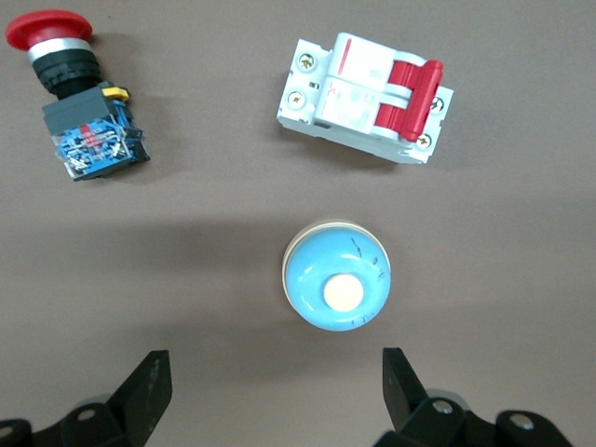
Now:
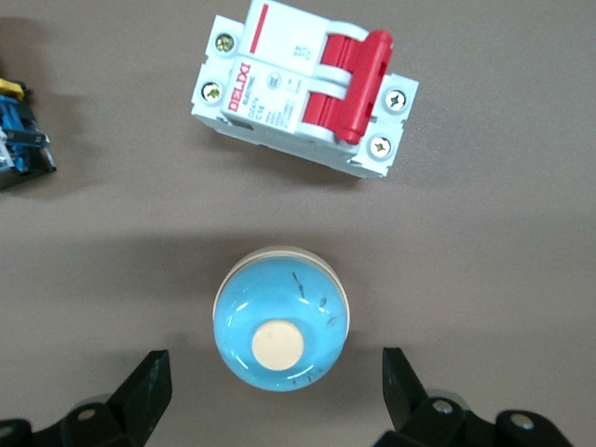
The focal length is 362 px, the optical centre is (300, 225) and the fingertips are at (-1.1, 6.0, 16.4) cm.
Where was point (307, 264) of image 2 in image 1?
[360, 233]
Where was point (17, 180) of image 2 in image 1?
[121, 168]
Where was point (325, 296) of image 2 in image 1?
[376, 256]
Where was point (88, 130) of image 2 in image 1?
[175, 126]
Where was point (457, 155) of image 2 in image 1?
[476, 143]
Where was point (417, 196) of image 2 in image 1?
[443, 177]
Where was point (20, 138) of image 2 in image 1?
[130, 134]
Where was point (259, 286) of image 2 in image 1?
[325, 249]
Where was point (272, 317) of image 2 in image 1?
[338, 272]
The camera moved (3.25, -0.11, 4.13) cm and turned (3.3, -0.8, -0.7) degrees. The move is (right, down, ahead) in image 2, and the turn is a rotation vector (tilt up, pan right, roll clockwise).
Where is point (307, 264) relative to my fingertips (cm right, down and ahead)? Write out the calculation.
Match in image 1: (360, 233)
Lens distortion: small
Without the rotation = (360, 233) rotated by (-3.3, 0.8, 0.7) degrees = (365, 255)
Shift in x = 365 - 307 = 58 px
Pixels from centre = 365 - 300 = 65 px
Depth = (focal length * move right - pixels from centre * move ahead) / shift = (362 * 3.25 - 65 * 4.13) / 58 = (1176.5 - 268.45) / 58 = 908.05 / 58 = 15.7 cm
Right of the camera = (x - centre x) * depth / focal length = (307 - 300) * 15.7 / 362 = 0.3 cm
Down from the camera = (y - centre y) * depth / focal length = (264 - 225) * 15.7 / 362 = 1.7 cm
Offset = (right, down, depth) - fingertips = (0.3, 1.7, 15.7) - (-1.1, 6.0, 16.4) = (1.4, -4.3, -0.7) cm
If I closed now, would that point be between the fingertips? no
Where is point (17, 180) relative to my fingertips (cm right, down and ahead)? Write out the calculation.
Match in image 1: (121, 168)
Lens distortion: small
Without the rotation = (121, 168) rotated by (-3.3, 0.8, 0.7) degrees = (129, 187)
Shift in x = 129 - 17 = 112 px
Pixels from centre = 129 - 300 = -171 px
Depth = (focal length * move right - pixels from centre * move ahead) / shift = (362 * 3.25 - (-171) * 4.13) / 112 = (1176.5 - (-706.23)) / 112 = 1882.73 / 112 = 16.8 cm
Right of the camera: about -13.3 cm
Down from the camera: about -2.1 cm
Offset = (right, down, depth) - fingertips = (-13.3, -2.1, 16.8) - (-1.1, 6.0, 16.4) = (-12.2, -8.1, 0.4) cm
If I closed now, would that point be between the fingertips? no
